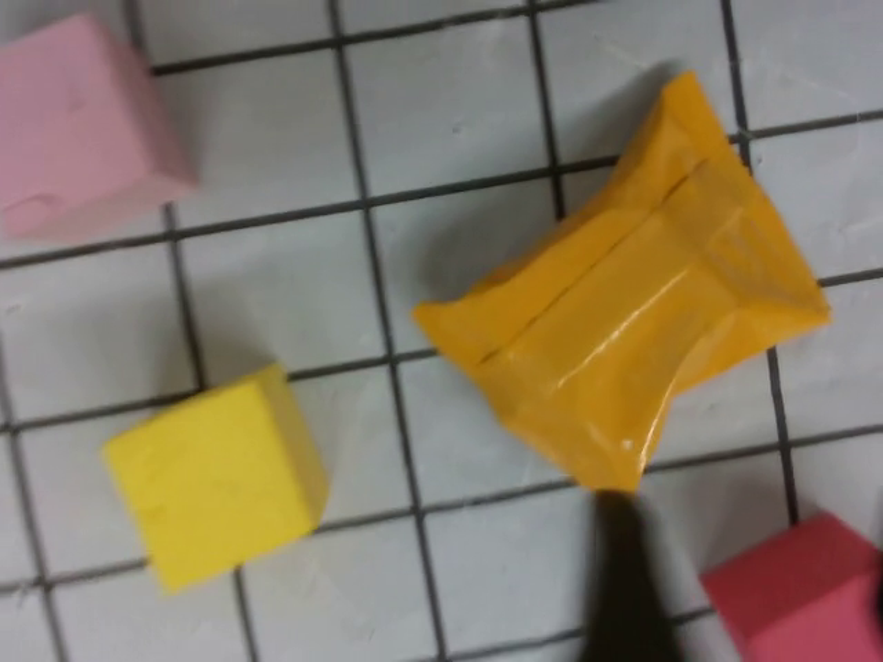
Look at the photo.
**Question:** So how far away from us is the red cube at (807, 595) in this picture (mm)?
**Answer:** 191

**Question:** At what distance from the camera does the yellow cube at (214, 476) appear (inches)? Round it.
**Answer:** 7

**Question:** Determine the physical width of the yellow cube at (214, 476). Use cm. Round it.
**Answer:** 5

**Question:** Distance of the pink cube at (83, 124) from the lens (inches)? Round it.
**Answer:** 7

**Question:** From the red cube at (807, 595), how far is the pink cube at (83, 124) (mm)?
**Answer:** 188

